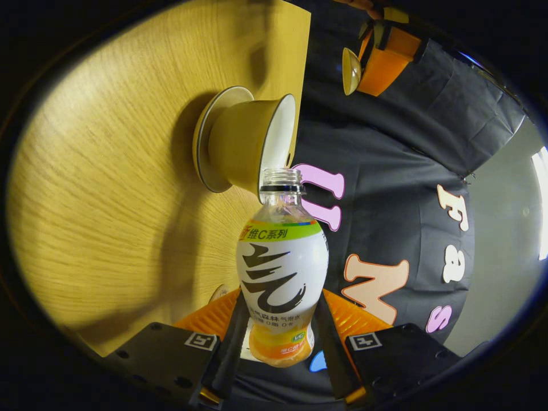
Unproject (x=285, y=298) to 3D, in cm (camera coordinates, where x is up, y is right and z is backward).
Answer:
(-6.5, 0.6, -9.8)

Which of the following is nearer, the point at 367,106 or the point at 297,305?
the point at 297,305

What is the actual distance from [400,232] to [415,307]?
443mm

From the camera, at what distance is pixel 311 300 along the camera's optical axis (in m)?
0.104

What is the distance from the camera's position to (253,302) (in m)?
0.105

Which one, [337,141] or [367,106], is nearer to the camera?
[367,106]

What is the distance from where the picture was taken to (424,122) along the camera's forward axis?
63.2 cm

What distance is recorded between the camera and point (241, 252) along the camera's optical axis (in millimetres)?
107

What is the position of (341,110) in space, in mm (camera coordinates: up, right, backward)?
(541, 325, -752)

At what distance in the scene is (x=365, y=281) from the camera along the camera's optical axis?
1.983 ft

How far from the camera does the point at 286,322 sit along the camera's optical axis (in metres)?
0.102

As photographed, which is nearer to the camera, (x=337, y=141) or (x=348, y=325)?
(x=348, y=325)

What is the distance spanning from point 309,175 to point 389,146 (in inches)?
20.57

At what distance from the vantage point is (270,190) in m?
0.117

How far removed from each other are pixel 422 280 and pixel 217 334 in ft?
3.069

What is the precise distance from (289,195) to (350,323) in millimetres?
102

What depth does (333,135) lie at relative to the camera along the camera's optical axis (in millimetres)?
855
